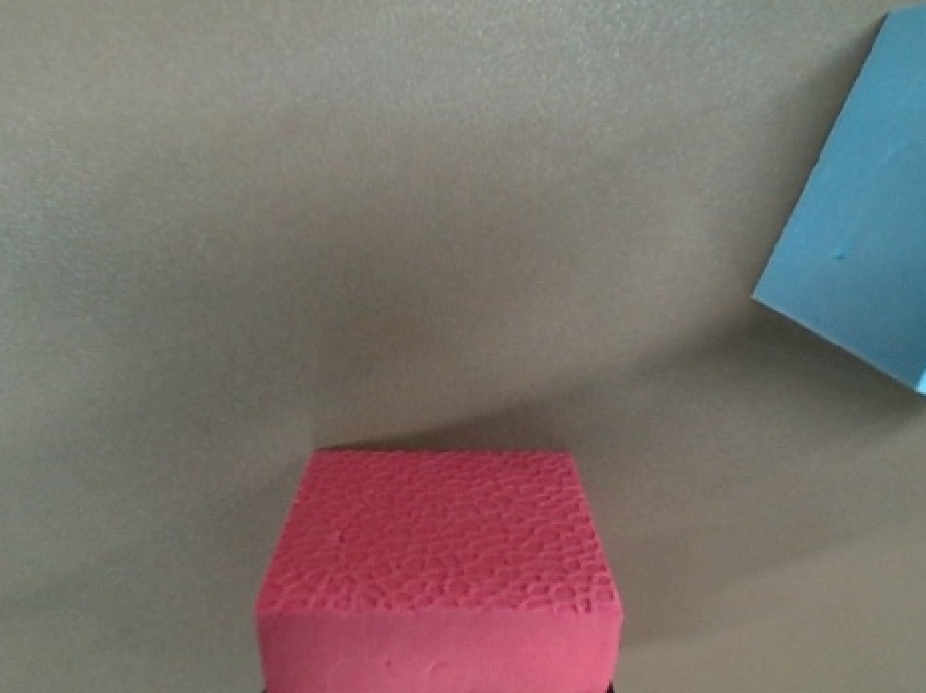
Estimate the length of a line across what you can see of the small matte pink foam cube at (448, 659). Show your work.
Real size ≈ 5.8 cm
Edges: (264, 664), (617, 656)
Size in pixels = √((617 − 264)² + (664 − 656)²) = 353 px
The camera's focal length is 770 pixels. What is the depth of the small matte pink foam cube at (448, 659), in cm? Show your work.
Distance = focal length × real size ÷ size in pixels = 770 × 5.8 ÷ 353 = 12.7 cm
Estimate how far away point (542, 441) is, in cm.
17.6
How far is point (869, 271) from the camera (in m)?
0.129
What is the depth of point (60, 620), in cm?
18.8
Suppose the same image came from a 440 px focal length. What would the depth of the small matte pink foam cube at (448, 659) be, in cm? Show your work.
Distance = focal length × real size ÷ size in pixels = 440 × 5.8 ÷ 353 = 7.2 cm
